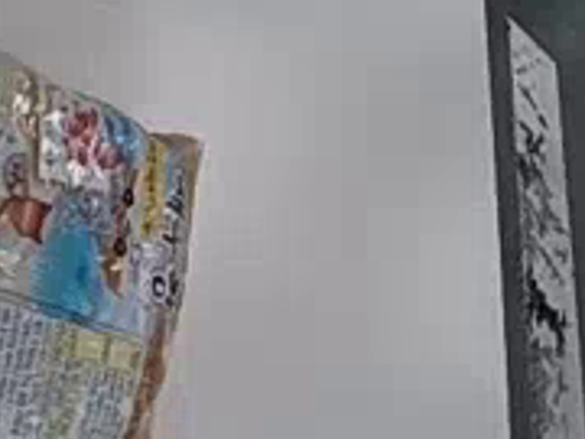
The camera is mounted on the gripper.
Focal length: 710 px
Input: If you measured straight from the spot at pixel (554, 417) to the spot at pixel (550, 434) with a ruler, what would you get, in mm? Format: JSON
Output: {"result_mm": 61}
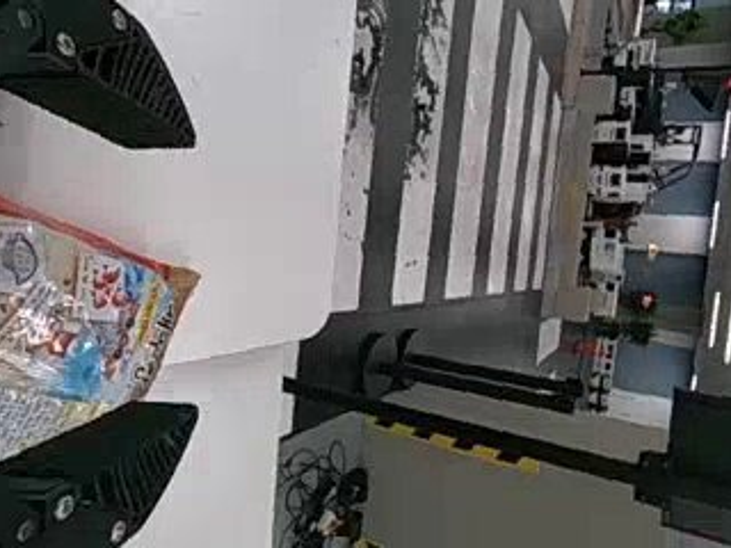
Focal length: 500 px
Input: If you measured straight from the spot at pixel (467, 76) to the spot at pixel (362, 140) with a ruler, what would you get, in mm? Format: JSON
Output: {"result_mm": 1311}
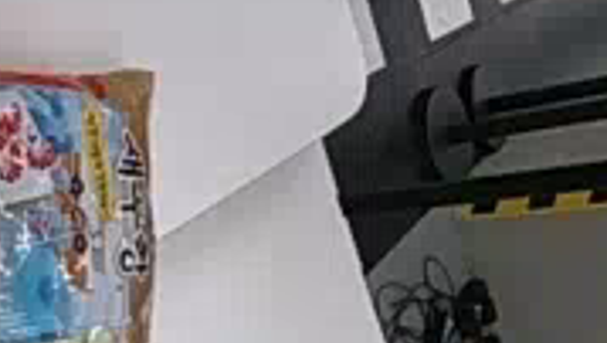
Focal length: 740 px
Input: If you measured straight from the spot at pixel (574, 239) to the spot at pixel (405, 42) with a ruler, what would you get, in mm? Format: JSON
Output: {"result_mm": 776}
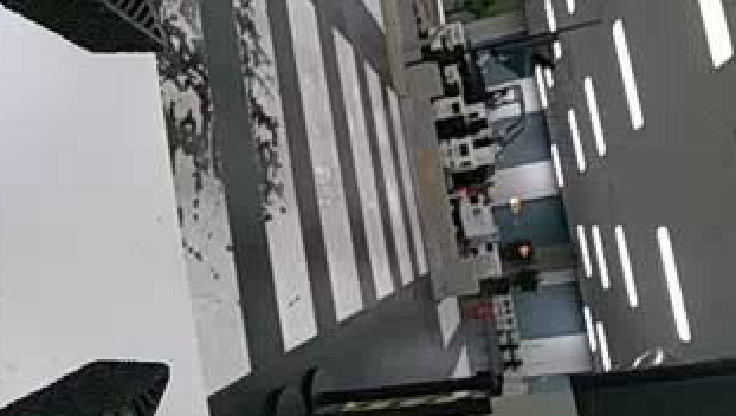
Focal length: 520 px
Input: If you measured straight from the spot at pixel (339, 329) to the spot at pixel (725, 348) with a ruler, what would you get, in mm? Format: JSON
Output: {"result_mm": 3620}
